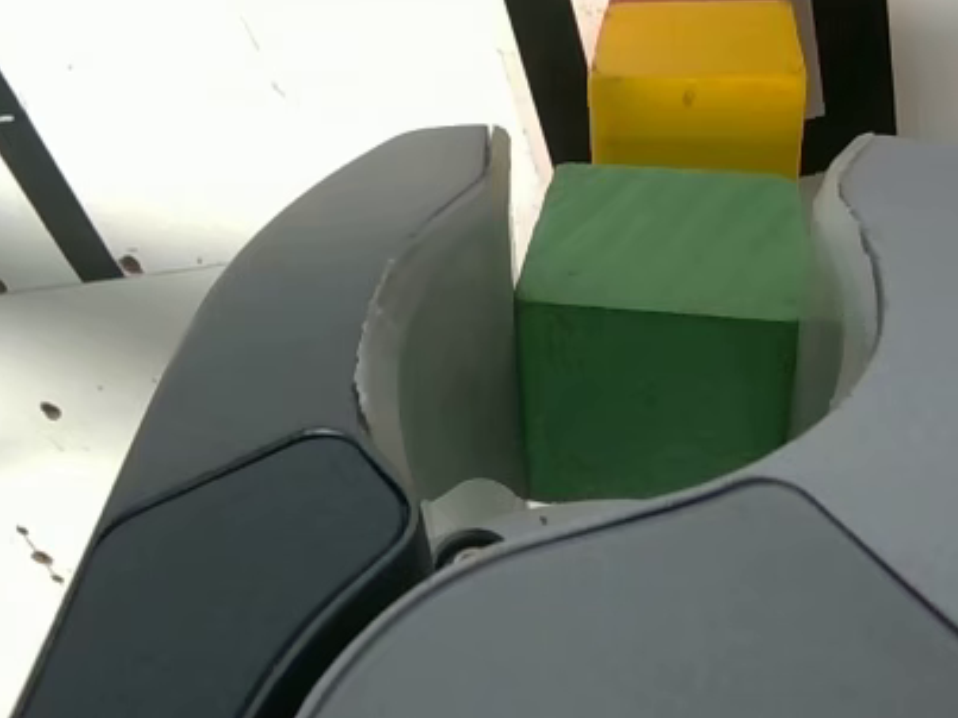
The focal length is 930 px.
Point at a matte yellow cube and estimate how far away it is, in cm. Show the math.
Position in the image: (697, 84)
Endpoints: (590, 89), (804, 89)
Span in the image = 804 − 590 = 214 px
True span ≈ 3.9 cm
Distance = focal length × true span ÷ span in the image = 930 × 3.9 ÷ 214 = 16.9 cm
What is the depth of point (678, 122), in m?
0.177
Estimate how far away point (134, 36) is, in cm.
28.4
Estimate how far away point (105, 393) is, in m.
0.382
